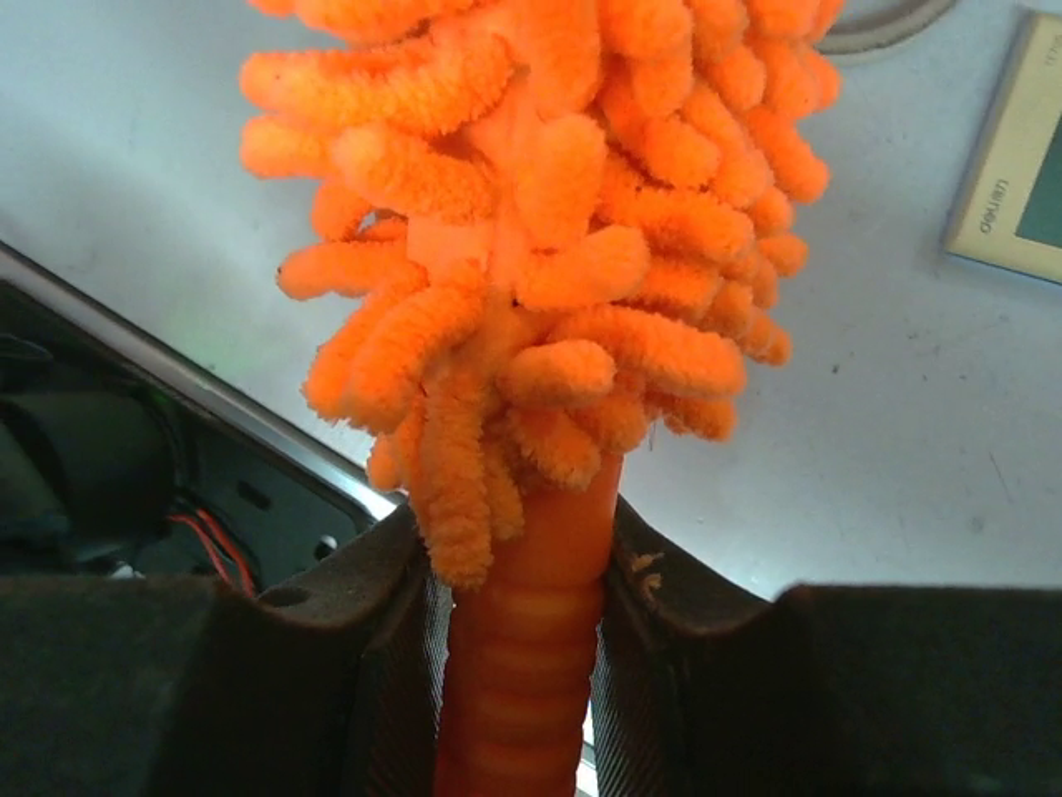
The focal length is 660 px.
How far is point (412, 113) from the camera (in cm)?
8.3
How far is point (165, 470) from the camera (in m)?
0.25
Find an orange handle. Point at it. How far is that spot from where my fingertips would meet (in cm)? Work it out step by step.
Where the fingertips would meet: at (522, 482), depth ≈ 14.9 cm
Orange handle: at (521, 631), depth ≈ 10.5 cm
Forward = object depth − fingertip depth = 10.5 − 14.9 = -4.4 cm
Right of the fingertips ≈ 0.0 cm
Down from the fingertips ≈ 1.9 cm
Straight-line distance = √(forward² + right² + down²) = √((-4.4)² + 0.0² + 1.9²) = 4.8 cm
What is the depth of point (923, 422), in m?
0.23
